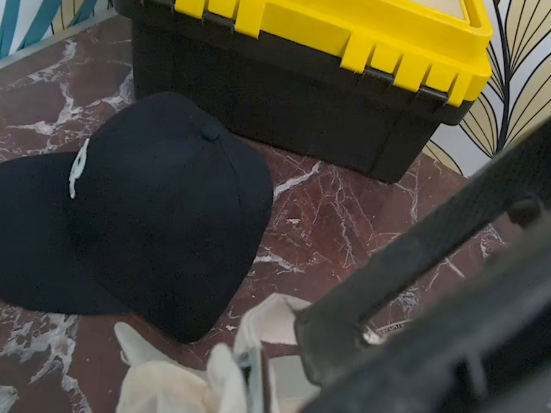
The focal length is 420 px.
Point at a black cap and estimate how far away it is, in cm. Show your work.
Position in the image: (148, 246)
Edges: (94, 313), (140, 100)
Size in pixels = √((140 − 94)² + (313 − 100)²) = 218 px
Real size ≈ 16.3 cm
Distance = focal length × real size / size in pixels = 420 × 16.3 / 218 = 31.4 cm
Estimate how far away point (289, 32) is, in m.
0.375
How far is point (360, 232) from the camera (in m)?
0.455
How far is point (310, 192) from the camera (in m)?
0.470
